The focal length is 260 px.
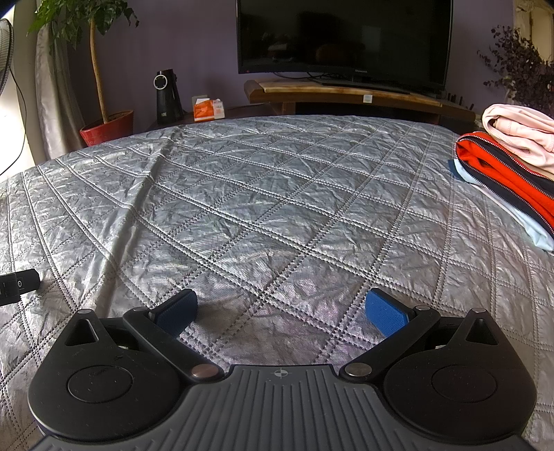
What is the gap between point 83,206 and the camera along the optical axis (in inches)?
9.87

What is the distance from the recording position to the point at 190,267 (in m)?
0.180

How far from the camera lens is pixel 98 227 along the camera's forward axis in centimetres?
21.6

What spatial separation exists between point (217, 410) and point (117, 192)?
0.307 meters

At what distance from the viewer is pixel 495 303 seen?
0.146 meters

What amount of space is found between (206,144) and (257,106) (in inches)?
35.69

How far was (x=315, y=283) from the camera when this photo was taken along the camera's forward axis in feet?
0.559

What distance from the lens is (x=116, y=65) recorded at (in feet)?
3.012

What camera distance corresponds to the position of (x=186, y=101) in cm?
115.8

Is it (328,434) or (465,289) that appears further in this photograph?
(465,289)

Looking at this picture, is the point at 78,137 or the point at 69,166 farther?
the point at 78,137

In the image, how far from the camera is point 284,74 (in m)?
1.153

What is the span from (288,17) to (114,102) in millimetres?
977

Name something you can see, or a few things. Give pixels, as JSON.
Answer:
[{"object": "clothes", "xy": [512, 162]}]

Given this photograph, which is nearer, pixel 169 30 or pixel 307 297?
pixel 307 297

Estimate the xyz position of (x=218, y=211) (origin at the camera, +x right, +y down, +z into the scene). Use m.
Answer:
(-0.059, -0.023, 0.235)

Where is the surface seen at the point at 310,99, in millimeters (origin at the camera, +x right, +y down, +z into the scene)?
(103, -515, 878)

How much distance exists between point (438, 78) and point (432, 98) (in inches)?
5.00
